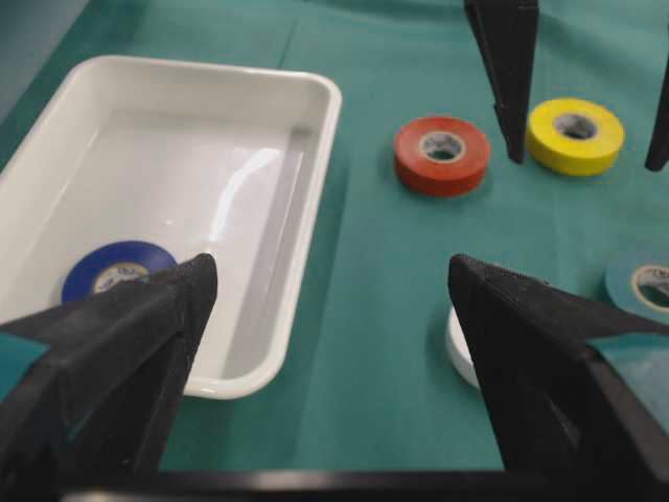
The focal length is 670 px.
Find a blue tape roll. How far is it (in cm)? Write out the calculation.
Location: (127, 260)
Endpoints: (65, 282), (161, 248)
Span in pixels = √((161 - 65)² + (282 - 248)²) = 102 px
Real span ≈ 6.4 cm
Depth = focal length × real span / span in pixels = 670 × 6.4 / 102 = 42.0 cm
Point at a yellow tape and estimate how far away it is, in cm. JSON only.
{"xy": [575, 135], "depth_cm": 54.2}
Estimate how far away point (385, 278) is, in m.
0.46
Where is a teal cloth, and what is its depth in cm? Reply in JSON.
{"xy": [368, 394], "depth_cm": 40.4}
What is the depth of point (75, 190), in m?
0.51
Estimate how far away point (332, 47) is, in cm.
64.0
